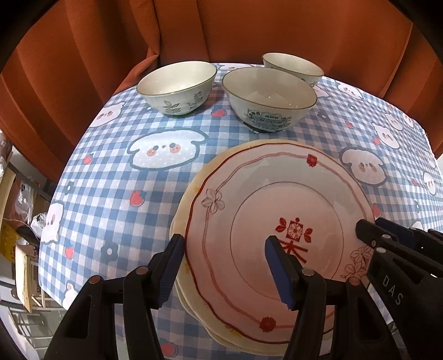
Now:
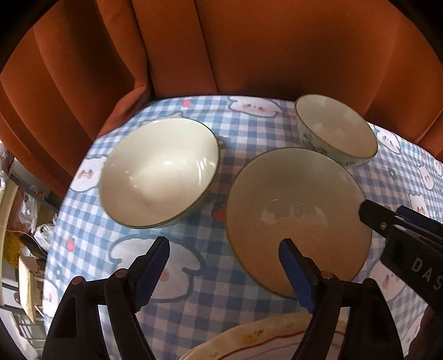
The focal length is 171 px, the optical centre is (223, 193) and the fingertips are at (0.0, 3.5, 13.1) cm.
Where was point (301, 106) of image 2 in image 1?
[267, 56]
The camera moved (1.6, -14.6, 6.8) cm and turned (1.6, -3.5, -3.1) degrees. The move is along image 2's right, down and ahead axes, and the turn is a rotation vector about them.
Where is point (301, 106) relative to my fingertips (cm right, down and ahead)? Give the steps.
In image 1: (267, 56)
Lens distortion: too large to triangulate
Depth by eye ≈ 18.4 cm
Right of the camera ≈ 10.2 cm
Down from the camera ≈ -11.4 cm
Offset = (right, down, depth) − fingertips = (10.2, -11.4, 18.4) − (0.0, 3.5, 13.1) = (10.2, -14.9, 5.3) cm
Would the fingertips close on that exact spot? no
